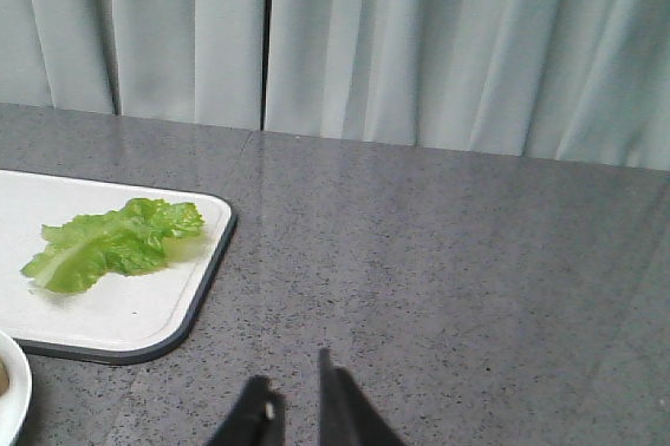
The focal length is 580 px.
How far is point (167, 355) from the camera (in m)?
0.40
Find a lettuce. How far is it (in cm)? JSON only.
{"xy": [122, 242], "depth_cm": 48.4}
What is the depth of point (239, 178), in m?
0.65
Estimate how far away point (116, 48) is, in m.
0.74
